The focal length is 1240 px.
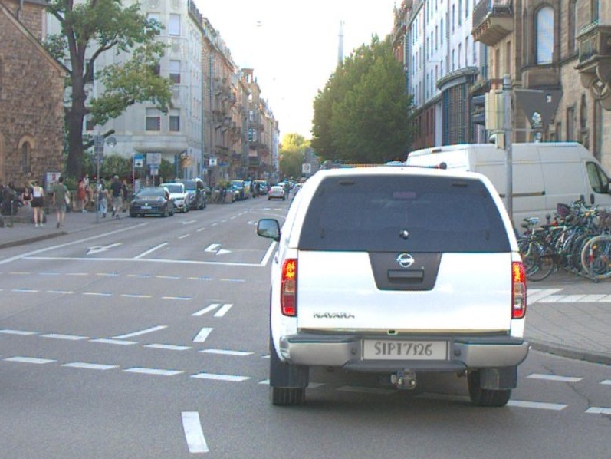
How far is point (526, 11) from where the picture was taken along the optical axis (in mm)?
45638

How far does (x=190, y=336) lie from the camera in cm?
1395

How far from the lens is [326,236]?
832 cm

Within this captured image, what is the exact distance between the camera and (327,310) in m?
8.28

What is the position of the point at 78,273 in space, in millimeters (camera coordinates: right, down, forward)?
(-4347, 806, 23975)

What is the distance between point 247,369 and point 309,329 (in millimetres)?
2981

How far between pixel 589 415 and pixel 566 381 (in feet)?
5.53

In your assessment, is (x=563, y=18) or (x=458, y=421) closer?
(x=458, y=421)

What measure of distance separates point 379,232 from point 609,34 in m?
27.0

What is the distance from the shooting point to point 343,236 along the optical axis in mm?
8363

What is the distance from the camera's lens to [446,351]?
8.37 metres

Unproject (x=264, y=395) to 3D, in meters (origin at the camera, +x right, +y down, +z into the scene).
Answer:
(-0.32, 1.24, 9.78)

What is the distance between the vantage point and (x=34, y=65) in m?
61.9

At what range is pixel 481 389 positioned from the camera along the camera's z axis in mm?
9578

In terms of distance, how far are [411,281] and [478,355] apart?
65 cm

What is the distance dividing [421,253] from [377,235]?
319 mm

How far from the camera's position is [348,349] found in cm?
812

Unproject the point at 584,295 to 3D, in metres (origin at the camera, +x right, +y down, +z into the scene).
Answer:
(4.08, 0.92, 17.99)

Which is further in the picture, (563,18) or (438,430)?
(563,18)

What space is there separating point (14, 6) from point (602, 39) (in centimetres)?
3993
